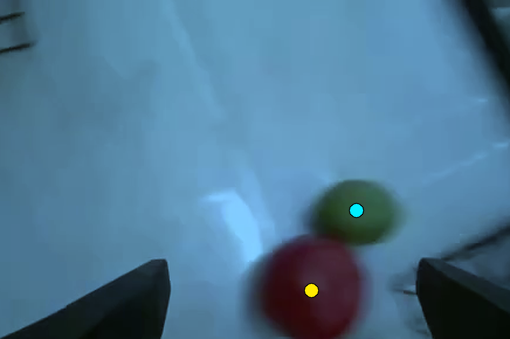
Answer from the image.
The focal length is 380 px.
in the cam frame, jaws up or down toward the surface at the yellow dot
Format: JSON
{"result": "down"}
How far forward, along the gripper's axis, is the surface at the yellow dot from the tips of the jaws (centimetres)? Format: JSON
{"result_cm": 8.1}
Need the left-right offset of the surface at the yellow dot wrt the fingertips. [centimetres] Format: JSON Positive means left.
{"left_cm": -1.8}
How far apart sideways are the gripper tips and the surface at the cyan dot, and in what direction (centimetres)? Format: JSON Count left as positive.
{"left_cm": -5.1}
